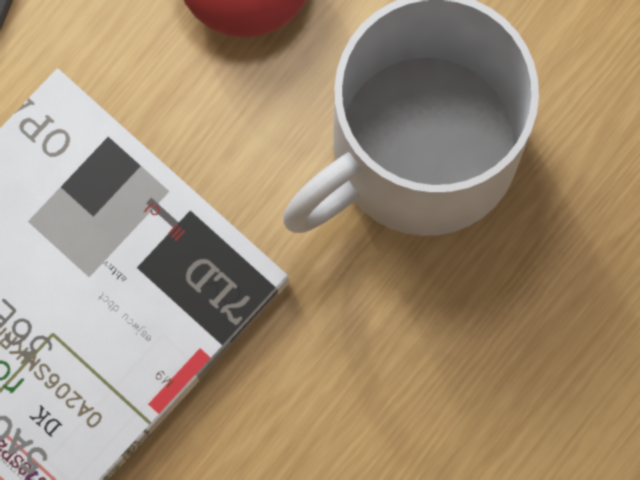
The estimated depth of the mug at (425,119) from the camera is 119.1 centimeters.
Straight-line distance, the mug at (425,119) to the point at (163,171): 12.1 centimeters.
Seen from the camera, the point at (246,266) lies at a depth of 116.4 centimeters.
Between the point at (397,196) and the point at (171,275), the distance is 11.8 centimeters.
